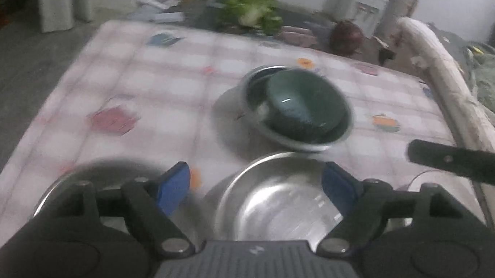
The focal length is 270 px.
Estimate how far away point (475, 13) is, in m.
1.783
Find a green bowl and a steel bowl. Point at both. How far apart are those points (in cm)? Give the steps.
Green bowl: at (306, 107), depth ~ 38.0 cm
Steel bowl: at (252, 87), depth ~ 39.1 cm
Gap in the image plane ~ 8.3 cm
Depth gap = 39.1 - 38.0 = 1.1 cm
Distance = sqrt(gap in the image plane**2 + depth gap**2) = sqrt(8.3**2 + 1.1**2) = 8.4 cm
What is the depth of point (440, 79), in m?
0.591
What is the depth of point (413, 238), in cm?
5.5
